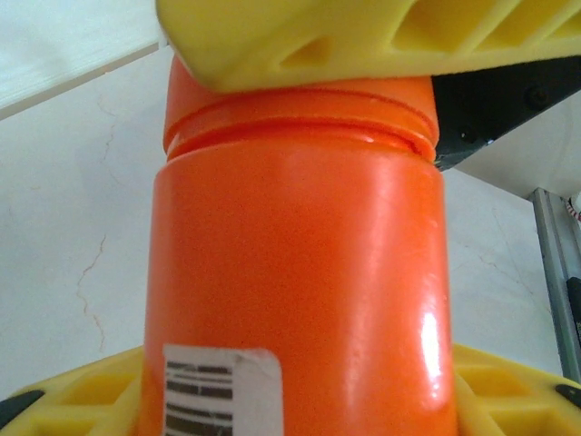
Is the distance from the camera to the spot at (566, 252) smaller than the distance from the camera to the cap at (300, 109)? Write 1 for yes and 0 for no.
0
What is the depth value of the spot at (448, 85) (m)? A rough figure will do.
0.11 meters
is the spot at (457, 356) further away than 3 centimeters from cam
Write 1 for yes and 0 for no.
1
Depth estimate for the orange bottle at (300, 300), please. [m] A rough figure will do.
0.05 meters
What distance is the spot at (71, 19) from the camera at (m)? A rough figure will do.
0.49 meters
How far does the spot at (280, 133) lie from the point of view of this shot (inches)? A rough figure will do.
2 inches
